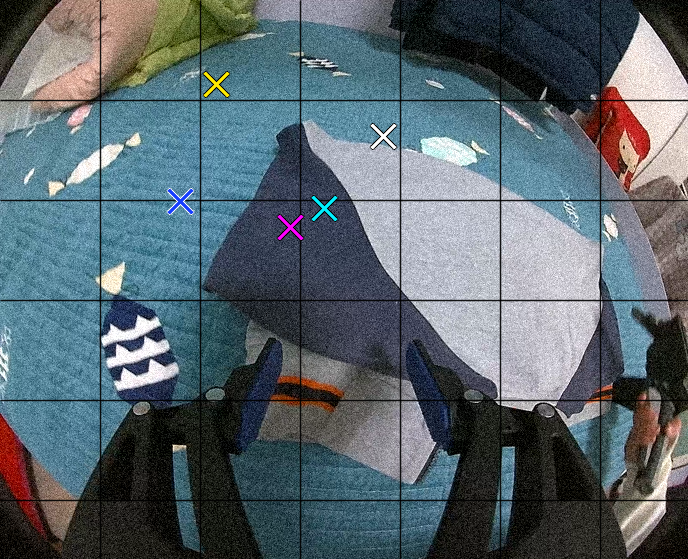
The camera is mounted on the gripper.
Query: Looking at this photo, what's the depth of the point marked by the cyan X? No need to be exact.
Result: 0.20 metres.
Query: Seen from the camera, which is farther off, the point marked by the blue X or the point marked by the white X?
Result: The point marked by the white X.
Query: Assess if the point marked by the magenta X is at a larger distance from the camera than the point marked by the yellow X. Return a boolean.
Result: False
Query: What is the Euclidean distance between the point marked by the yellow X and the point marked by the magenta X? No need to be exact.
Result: 0.36 metres.
